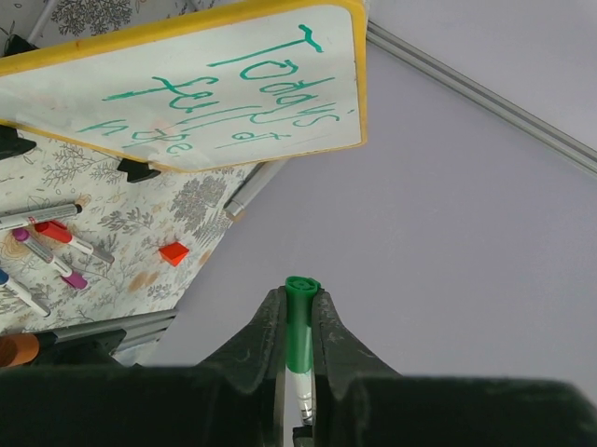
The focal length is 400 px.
the spot at pixel (x=207, y=71) observed depth	20.2cm.
the spot at pixel (x=121, y=425) observed depth	3.0cm.
the spot at pixel (x=126, y=260) observed depth	51.5cm.
